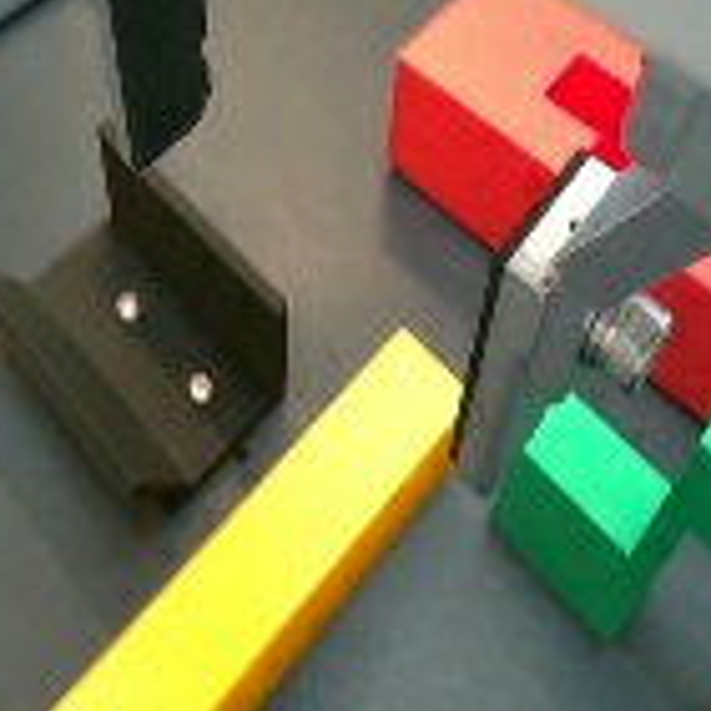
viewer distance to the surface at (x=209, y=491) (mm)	333
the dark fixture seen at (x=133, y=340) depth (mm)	359
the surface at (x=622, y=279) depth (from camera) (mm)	105
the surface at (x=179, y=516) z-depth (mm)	326
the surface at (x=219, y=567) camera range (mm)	276
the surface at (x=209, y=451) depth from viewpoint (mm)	334
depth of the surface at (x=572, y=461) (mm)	302
